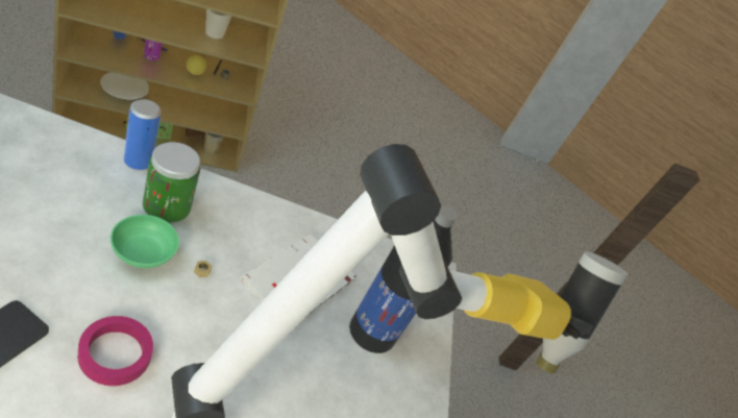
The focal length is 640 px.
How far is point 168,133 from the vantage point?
7.594 ft

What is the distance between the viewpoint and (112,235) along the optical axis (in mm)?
1038

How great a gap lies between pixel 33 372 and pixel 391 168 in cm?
63.6

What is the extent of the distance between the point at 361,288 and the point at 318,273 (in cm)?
59.8

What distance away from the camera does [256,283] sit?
110.6 centimetres

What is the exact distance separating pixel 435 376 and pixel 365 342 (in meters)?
0.138

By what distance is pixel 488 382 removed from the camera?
2.097m

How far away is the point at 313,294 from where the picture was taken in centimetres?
62.1

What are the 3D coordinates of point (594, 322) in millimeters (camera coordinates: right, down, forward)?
(298, 150, 864)

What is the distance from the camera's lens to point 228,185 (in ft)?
4.139

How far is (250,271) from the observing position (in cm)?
111.8

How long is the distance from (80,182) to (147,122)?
16.4 centimetres

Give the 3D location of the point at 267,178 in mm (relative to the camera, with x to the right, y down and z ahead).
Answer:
(-381, -113, 2392)

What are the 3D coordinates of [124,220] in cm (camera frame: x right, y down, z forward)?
(-41.2, 1.9, 106.9)

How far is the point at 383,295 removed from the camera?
102.1 centimetres

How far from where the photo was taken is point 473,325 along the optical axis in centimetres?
224.7
